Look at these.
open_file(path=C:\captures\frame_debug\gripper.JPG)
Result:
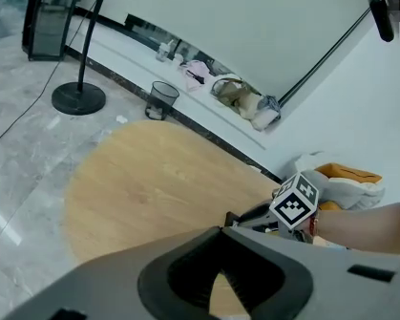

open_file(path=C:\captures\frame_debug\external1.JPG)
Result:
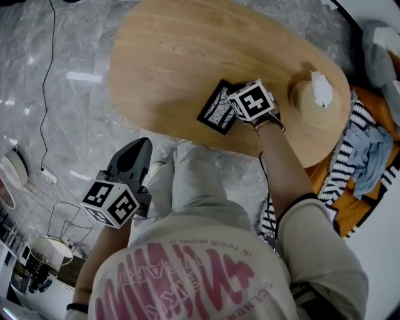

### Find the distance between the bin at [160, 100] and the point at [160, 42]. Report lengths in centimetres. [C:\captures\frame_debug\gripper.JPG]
62.0 centimeters

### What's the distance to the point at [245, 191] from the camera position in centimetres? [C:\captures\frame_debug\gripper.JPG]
46.9 centimeters

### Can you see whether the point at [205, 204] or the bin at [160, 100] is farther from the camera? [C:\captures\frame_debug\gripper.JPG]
the bin at [160, 100]

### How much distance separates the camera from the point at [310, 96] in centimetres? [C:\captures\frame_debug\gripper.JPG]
92.7 centimeters

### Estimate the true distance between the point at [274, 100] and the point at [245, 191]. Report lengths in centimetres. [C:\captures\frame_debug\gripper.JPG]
106.2 centimeters

